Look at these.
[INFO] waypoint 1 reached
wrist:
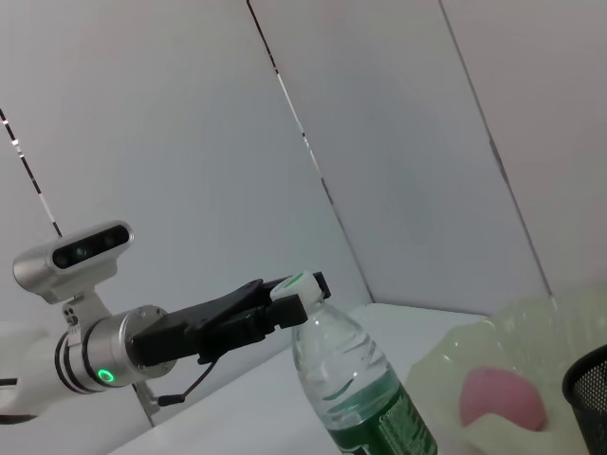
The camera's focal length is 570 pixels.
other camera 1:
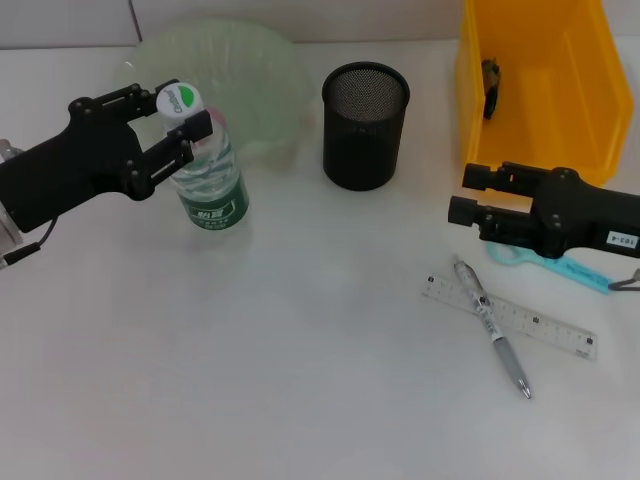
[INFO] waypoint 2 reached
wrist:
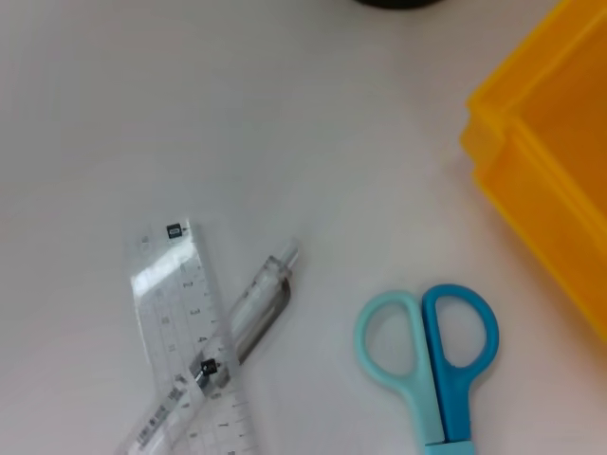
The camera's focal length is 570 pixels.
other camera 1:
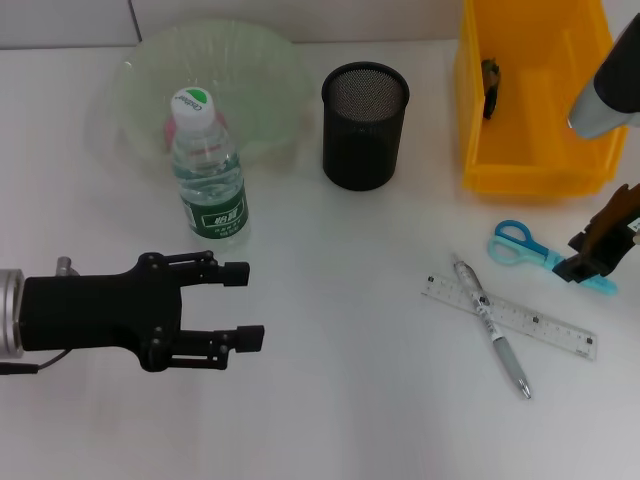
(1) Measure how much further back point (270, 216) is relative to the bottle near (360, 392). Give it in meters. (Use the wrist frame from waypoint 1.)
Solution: 0.567
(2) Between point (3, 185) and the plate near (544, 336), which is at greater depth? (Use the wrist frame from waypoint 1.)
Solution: point (3, 185)
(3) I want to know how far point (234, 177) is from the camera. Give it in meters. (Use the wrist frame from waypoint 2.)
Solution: 0.236
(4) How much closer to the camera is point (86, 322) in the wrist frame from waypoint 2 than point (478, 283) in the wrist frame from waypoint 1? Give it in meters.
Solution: 0.506
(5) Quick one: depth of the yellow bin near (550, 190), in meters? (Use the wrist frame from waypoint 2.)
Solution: 0.186
